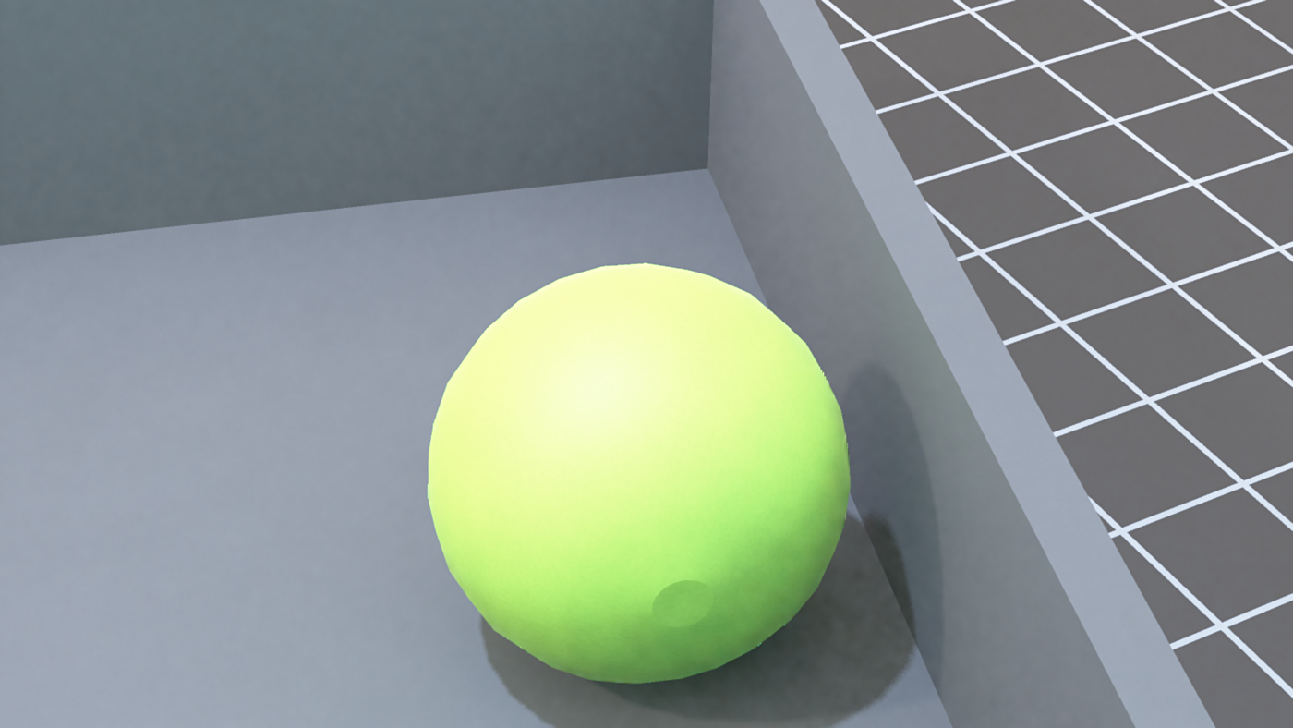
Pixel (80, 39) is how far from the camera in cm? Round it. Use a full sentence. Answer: Looking through the camera, pixel (80, 39) is about 59 cm away.
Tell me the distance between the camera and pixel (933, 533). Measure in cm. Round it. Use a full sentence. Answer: The scene depth at pixel (933, 533) is 49 cm.
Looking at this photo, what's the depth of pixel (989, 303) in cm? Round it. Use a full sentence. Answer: The camera is separated from pixel (989, 303) by 61 cm.
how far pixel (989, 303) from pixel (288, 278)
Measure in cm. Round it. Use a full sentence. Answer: The estimated distance from pixel (288, 278) to pixel (989, 303) is 17 cm.
